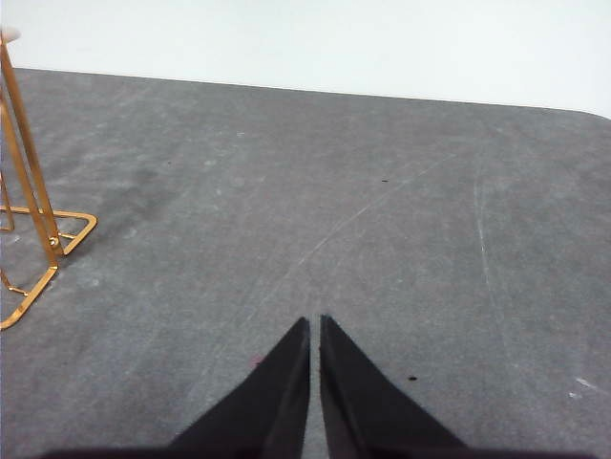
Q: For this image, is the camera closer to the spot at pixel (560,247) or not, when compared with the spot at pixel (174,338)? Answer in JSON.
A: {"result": false}
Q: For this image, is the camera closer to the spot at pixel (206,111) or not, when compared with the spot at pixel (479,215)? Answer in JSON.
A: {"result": false}
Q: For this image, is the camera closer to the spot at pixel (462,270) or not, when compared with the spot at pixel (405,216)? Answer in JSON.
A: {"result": true}
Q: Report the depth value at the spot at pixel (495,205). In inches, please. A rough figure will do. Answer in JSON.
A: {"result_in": 17}
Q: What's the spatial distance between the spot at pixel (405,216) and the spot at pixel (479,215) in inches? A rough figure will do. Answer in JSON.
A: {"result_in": 3}
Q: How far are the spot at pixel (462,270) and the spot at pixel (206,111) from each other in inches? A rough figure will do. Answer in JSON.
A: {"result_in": 16}
